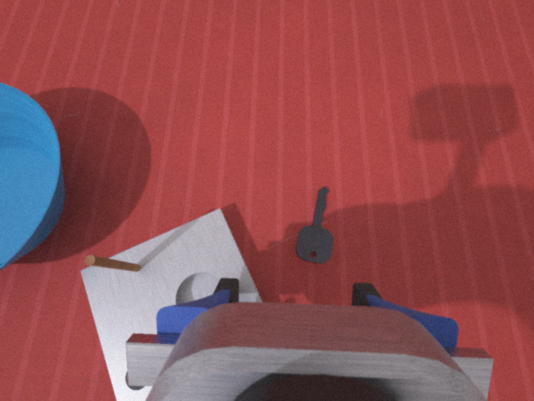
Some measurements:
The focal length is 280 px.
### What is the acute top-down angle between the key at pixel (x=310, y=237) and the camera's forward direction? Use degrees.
9°

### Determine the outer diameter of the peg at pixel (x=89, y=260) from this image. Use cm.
0.4 cm

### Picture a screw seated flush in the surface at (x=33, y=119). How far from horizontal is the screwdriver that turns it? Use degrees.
31°

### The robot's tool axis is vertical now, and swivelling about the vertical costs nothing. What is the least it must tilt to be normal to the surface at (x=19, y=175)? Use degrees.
0°

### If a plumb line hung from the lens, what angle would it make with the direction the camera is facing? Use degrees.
17°

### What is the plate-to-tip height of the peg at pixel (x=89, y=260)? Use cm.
4.7 cm

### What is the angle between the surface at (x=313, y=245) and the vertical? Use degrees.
90°

